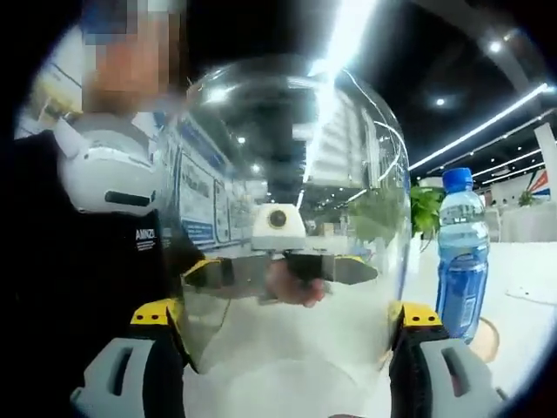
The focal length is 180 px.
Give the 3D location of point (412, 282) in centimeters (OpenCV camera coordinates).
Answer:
(35.4, 19.1, 40.4)

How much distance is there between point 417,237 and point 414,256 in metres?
0.071

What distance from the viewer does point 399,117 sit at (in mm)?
2512

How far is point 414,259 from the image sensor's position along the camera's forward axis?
52.7 cm

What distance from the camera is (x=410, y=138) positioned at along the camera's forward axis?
301.0cm

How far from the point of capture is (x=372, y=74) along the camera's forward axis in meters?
1.764

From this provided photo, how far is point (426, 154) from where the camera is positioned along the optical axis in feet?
11.163

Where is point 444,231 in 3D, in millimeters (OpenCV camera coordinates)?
(172, 18, 145)

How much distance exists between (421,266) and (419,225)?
220 mm

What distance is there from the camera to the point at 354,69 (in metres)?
1.753

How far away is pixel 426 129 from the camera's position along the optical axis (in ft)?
8.356

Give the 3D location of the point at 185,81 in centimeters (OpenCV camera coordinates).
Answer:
(-134.8, -179.0, 171.2)

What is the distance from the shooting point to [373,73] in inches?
68.71

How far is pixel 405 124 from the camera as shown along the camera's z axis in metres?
2.639

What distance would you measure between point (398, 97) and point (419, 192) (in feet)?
8.945
